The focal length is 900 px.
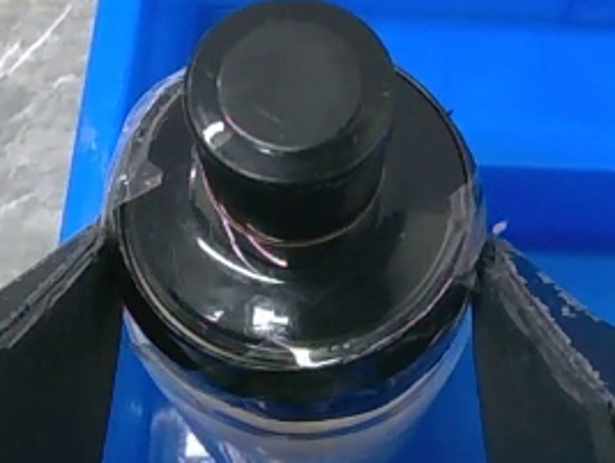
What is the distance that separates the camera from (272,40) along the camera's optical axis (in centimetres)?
10.4

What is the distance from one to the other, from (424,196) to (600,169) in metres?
0.122

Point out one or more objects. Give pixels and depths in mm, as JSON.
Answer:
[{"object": "black cap", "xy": [291, 164], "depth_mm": 100}]

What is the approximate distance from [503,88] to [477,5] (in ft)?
0.097

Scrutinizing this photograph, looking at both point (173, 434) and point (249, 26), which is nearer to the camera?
point (249, 26)

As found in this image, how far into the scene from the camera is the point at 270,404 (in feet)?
0.420

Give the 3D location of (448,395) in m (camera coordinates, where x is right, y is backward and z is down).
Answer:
(0.042, -0.271, 0.048)

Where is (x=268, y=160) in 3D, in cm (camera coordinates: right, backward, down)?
(-0.4, -10.1, -0.8)

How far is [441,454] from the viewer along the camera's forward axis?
0.266 m

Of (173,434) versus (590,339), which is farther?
(173,434)

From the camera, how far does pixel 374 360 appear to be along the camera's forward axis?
12.4 centimetres

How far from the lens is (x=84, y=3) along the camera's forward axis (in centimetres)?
32.0

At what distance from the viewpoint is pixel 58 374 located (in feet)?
0.362

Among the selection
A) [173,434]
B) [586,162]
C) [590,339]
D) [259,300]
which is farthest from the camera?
[586,162]

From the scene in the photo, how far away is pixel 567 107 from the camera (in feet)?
0.989

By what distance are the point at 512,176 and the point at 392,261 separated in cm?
12.5

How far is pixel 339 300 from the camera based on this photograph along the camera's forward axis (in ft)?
0.403

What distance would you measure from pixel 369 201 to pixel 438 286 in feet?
0.054
